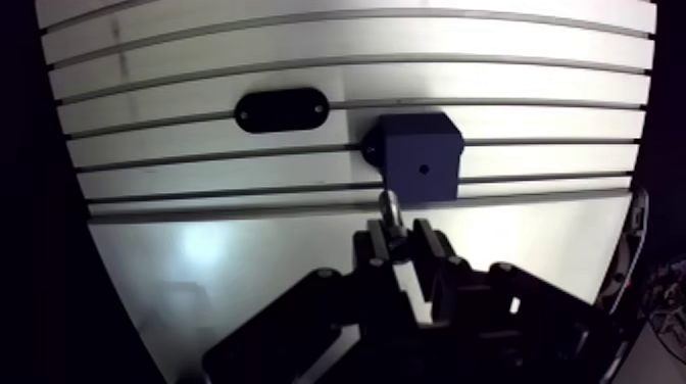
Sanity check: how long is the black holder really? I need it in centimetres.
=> 10.5 cm
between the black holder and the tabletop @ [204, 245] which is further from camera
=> the tabletop
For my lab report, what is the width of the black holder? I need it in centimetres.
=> 4.5 cm
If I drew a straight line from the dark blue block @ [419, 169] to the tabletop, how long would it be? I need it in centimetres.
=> 29.6 cm
